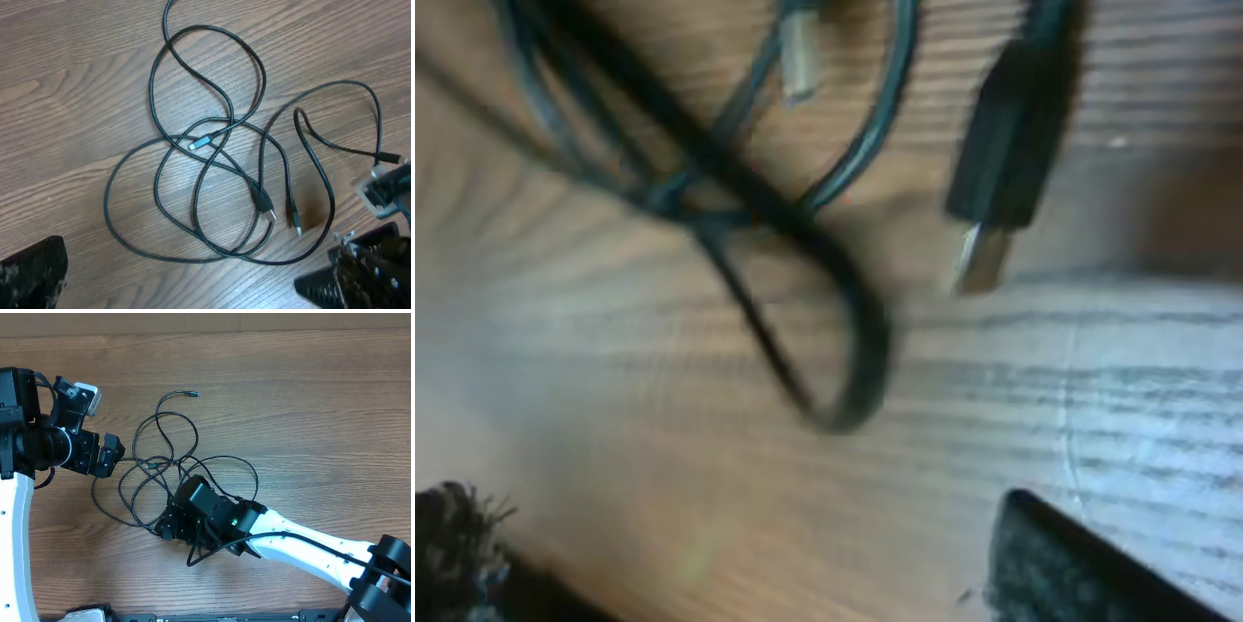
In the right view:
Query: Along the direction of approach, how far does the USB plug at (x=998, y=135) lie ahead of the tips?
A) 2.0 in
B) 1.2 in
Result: B
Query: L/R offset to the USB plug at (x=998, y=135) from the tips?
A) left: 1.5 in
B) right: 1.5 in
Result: B
